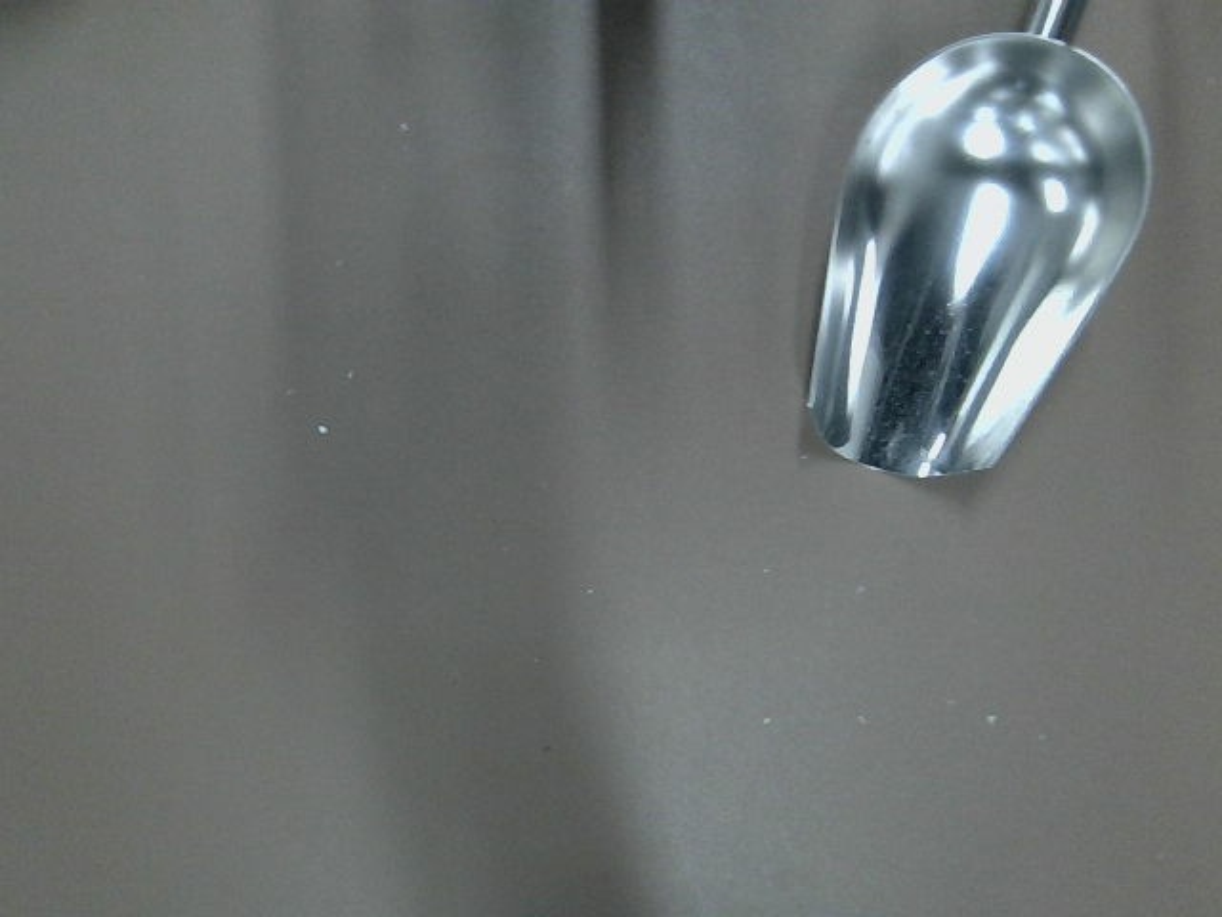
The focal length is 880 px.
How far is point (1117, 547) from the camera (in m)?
0.332
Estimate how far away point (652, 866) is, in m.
0.340
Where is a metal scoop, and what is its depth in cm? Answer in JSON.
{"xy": [999, 182], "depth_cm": 30.4}
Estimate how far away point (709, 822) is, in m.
0.339
